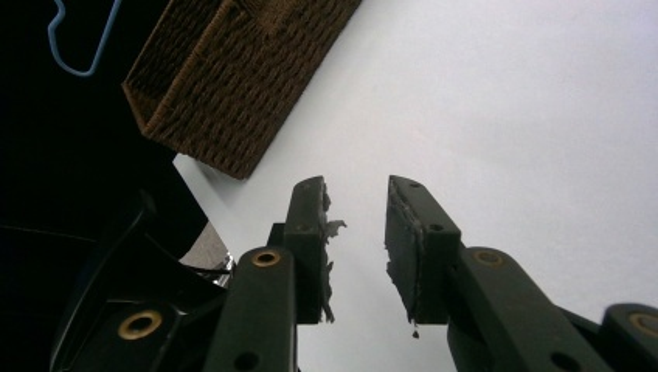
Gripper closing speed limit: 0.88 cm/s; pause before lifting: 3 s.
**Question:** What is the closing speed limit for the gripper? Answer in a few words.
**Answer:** 0.88 cm/s

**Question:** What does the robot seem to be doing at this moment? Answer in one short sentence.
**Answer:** It is holding its open, empty gripper over a white surface.

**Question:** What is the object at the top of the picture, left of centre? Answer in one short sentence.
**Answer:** It is a brown woven basket.

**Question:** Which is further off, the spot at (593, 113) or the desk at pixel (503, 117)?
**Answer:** the desk at pixel (503, 117)

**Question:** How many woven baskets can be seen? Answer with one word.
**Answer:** One

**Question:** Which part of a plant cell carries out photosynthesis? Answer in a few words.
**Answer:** The chloroplast

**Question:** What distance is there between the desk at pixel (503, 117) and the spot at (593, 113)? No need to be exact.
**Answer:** They're about 5 cm apart.

